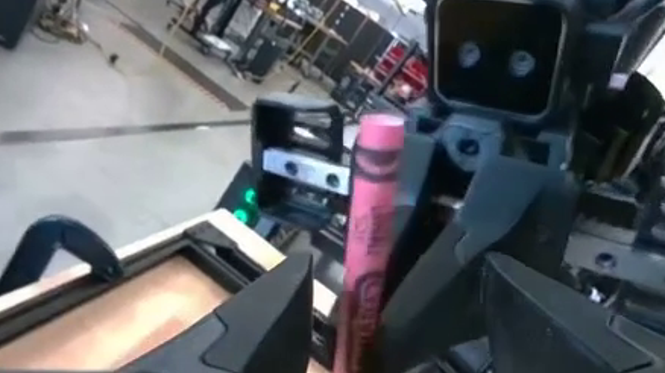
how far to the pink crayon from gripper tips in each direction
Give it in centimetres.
left 0.6 cm, up 3.0 cm and back 0.2 cm
